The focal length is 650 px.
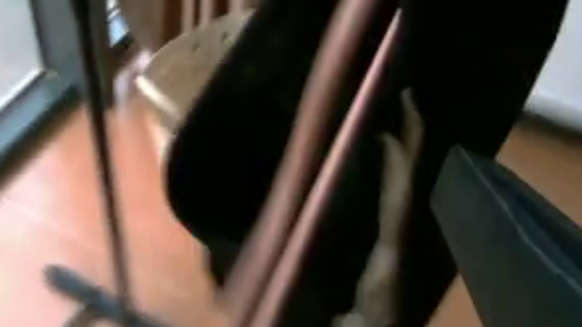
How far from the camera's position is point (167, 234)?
1.361 metres

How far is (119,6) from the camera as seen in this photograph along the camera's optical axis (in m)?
1.574

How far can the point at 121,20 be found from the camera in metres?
1.617

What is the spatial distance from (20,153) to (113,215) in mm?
660

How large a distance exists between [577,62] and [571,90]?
0.246 ft

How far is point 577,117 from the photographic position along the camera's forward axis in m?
1.657

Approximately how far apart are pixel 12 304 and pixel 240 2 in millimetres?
863

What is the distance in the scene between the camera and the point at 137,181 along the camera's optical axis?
57.11 inches

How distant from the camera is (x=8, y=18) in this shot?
137.4 centimetres

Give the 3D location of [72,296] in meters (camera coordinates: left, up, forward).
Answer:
(0.430, -0.262, 1.214)

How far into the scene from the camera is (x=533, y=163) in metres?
1.671

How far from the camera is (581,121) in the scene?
1.659 metres

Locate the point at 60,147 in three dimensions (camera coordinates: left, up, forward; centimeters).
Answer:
(55.4, 4.1, 149.1)

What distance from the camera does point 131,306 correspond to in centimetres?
115.5

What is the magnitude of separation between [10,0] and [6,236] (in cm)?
52.4

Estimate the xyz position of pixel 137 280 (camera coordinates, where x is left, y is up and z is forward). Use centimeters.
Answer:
(31.0, -23.7, 127.2)
